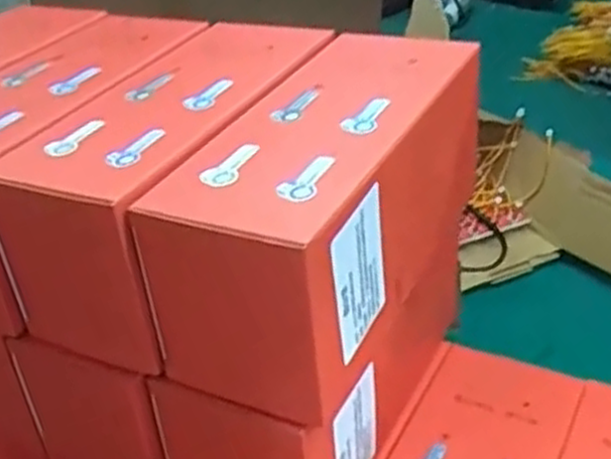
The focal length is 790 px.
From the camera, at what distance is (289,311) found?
11.01 inches

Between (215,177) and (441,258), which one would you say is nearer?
(215,177)

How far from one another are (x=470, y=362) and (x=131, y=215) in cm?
23.3

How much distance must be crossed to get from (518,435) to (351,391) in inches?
4.36

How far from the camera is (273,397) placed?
306 mm

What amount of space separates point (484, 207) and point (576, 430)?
30.6cm

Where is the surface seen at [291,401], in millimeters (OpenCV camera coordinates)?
(-6, 66, 303)

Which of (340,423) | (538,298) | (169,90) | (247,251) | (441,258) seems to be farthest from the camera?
(538,298)

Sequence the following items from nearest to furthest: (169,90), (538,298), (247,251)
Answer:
(247,251) < (169,90) < (538,298)

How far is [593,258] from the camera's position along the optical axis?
615 mm

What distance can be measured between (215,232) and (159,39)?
0.623 ft

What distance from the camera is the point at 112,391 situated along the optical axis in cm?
34.6

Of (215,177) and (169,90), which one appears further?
(169,90)

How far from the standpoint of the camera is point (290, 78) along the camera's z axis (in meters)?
0.364

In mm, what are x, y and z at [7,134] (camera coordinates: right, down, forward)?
(-129, -41, 335)

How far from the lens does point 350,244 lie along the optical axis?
0.283m

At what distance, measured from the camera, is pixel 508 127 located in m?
0.687

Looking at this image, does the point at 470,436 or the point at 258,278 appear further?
the point at 470,436

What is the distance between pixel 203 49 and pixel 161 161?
124 millimetres

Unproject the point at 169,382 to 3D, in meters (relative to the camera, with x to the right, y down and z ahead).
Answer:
(-0.058, 0.064, 0.331)

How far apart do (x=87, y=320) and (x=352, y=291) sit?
11.3 centimetres

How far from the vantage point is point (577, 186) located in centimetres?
62.4

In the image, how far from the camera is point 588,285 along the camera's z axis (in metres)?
0.621
